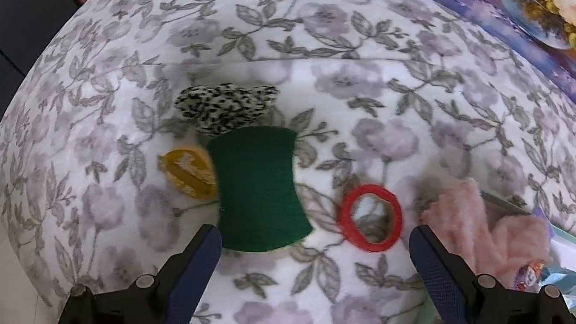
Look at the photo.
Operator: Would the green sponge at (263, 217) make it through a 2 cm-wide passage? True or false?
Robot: False.
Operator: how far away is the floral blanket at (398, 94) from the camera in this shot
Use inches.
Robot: 10.5
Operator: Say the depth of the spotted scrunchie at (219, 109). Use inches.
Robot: 7.8
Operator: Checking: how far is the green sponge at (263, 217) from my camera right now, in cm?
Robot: 17.5
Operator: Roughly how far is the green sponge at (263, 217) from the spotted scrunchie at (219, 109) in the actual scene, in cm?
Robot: 9.3
